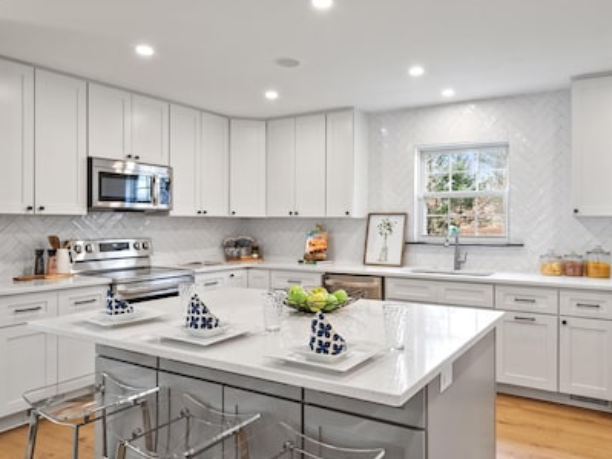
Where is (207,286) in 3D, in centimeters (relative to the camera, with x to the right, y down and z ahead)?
(-92, 54, 477)

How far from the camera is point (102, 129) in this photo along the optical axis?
421cm

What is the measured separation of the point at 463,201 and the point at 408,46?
6.31 ft

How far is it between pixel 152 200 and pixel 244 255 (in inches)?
55.4

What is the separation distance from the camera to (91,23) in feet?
9.68

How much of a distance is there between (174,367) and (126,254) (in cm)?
269

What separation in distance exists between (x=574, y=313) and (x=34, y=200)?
13.3 feet

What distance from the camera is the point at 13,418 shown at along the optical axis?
11.4 ft

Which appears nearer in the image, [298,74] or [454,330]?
[454,330]

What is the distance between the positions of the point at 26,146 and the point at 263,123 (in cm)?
237

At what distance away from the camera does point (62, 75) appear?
3.93 meters

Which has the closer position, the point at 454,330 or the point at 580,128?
the point at 454,330

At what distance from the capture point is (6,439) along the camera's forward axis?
3322 millimetres

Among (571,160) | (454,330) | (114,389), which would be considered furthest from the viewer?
(571,160)

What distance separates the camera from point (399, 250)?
4807mm

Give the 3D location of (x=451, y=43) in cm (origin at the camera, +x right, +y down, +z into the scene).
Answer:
(94, -120, 306)

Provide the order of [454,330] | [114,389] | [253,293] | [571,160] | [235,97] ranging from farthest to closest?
[235,97] > [571,160] > [253,293] > [114,389] > [454,330]

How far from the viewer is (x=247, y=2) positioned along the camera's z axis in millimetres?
2601

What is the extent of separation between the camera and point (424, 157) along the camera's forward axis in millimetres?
4839

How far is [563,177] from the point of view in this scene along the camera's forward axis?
3.99 meters

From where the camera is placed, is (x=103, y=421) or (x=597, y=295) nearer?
(x=103, y=421)

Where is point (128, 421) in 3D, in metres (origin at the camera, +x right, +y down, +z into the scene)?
(-0.83, 0.90, 2.41)

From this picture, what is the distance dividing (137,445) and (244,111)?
3.89 meters
